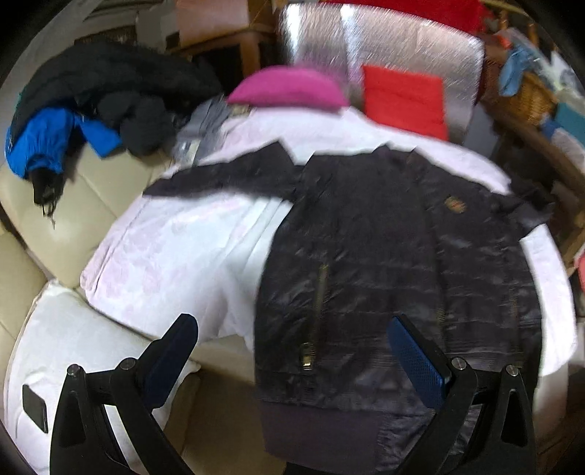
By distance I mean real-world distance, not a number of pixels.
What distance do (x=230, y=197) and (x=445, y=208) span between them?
42.2 centimetres

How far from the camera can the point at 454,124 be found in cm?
75.1

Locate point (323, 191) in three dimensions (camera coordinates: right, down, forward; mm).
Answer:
(57, -104, 381)

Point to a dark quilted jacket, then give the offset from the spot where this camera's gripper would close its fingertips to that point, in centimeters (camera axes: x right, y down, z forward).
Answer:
[384,256], offset (12.6, -2.7, 15.4)

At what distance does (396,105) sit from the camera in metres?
0.70

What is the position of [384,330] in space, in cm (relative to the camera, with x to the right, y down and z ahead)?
(9.9, 8.4, 21.3)

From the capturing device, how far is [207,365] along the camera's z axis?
0.976 feet

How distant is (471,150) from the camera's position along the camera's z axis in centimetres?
80.7

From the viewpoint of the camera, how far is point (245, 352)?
0.865 ft

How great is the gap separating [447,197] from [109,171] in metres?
0.80

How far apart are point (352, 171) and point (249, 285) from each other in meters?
0.31

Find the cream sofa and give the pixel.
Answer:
(58, 218)

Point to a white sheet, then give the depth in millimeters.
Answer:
(175,249), 356 millimeters

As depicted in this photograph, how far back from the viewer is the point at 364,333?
21.6 cm

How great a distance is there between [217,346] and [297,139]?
0.60 metres

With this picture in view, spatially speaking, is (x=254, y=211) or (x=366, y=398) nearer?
(x=366, y=398)

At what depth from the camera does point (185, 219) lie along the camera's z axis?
40.0cm

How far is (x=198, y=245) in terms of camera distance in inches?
13.84

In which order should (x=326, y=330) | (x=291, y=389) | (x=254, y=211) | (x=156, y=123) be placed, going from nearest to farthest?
(x=291, y=389), (x=326, y=330), (x=254, y=211), (x=156, y=123)

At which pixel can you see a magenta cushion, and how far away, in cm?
(289, 88), 57.2 cm

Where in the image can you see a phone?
(34, 407)

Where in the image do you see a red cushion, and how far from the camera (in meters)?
(402, 99), 0.691 meters

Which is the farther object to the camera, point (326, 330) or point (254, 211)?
point (254, 211)
